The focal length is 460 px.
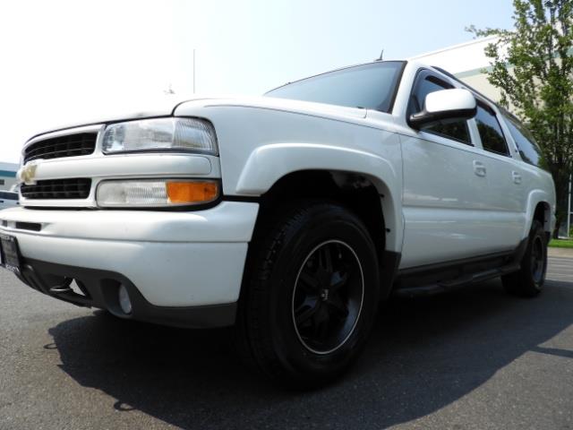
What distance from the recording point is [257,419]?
5.82 ft

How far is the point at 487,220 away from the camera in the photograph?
3.38 metres

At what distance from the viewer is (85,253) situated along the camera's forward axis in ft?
5.70

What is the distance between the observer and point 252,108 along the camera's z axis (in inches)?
73.7

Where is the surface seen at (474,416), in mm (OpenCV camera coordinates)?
(768, 823, 1877)

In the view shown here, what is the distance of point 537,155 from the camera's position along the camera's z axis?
510 cm

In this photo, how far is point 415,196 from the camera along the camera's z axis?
103 inches

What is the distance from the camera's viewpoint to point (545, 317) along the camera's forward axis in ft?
12.3

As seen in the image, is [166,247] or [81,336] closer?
[166,247]

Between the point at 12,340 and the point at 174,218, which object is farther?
the point at 12,340

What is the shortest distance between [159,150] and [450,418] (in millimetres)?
1565

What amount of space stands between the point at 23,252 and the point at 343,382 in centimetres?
158

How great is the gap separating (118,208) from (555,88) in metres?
15.2

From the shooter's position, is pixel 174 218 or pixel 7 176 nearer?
pixel 174 218

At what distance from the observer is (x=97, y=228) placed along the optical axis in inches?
68.0

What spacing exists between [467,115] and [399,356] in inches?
55.5

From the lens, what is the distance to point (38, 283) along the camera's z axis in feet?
6.80

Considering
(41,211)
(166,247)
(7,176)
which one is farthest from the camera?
(7,176)

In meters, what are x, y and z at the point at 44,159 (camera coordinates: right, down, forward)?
(-1.17, -0.27, 2.21)

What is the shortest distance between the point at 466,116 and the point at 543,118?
1337cm

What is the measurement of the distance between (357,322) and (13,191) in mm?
2144

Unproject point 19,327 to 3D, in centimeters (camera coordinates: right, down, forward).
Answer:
(-168, 71, 288)

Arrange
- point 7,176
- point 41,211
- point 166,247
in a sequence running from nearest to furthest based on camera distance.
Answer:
point 166,247
point 41,211
point 7,176
